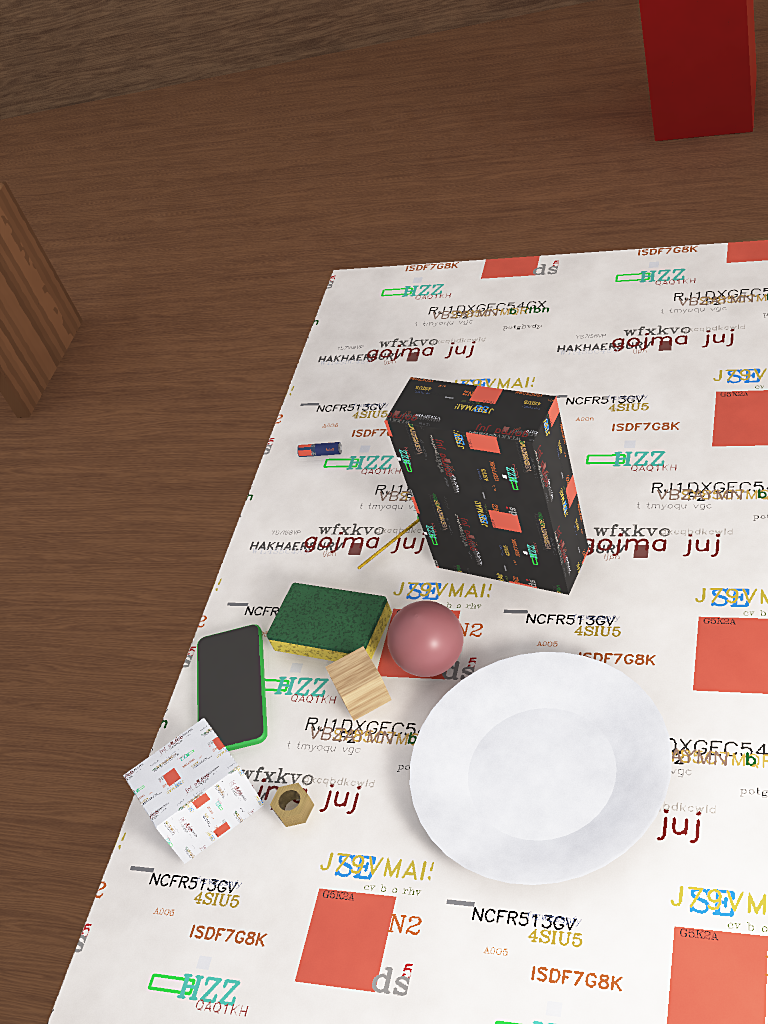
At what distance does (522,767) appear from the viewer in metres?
1.109

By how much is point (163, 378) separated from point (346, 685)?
1689 mm

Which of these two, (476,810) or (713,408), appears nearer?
(476,810)

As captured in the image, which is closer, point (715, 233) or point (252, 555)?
point (252, 555)

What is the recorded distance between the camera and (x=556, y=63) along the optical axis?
3.190 metres

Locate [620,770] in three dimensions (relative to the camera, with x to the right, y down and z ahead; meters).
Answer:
(0.203, 0.222, 1.082)

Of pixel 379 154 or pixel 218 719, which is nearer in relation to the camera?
pixel 218 719

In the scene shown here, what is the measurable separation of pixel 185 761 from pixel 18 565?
4.725ft

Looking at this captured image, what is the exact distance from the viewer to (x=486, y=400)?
112.4 centimetres

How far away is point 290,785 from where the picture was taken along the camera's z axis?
114.3 centimetres

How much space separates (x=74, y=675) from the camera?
222.9cm

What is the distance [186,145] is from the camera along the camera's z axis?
11.145 feet

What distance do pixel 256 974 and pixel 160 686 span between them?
45.31 inches

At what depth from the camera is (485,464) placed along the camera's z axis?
1.125 meters

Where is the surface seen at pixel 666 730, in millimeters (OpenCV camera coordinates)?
(241, 186, 1076)

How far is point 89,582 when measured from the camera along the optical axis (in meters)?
2.376

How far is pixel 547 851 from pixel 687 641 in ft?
0.799
